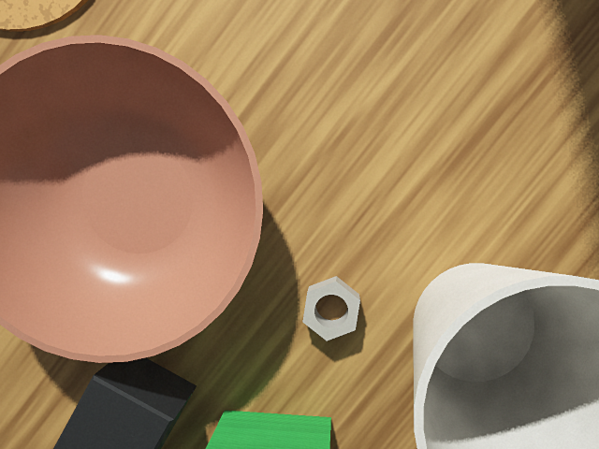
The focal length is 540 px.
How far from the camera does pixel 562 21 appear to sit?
0.25 m

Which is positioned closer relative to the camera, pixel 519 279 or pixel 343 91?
pixel 519 279

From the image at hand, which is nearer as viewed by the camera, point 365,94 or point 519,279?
point 519,279

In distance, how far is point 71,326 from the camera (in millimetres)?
249

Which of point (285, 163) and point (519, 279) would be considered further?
point (285, 163)

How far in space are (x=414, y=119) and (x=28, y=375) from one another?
23.5 cm

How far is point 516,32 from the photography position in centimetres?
25.3

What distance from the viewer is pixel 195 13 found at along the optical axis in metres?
0.26

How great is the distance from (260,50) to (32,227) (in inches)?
5.39

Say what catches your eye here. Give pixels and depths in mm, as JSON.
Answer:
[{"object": "cup", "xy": [547, 365], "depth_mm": 244}, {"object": "bowl", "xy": [99, 198], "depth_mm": 272}, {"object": "block", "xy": [127, 408], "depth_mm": 243}, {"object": "nut", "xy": [324, 324], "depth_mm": 264}]

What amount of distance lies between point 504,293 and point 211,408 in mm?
178

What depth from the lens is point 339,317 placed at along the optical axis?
10.74 inches

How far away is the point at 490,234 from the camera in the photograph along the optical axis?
0.26 meters

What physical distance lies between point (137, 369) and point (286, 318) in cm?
7.5

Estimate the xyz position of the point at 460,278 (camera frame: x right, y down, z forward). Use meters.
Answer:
(0.067, 0.022, 0.220)

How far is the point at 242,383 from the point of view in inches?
11.02

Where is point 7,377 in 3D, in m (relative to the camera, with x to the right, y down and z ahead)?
(-0.150, 0.079, 0.289)

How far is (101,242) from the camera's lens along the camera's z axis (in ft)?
0.90
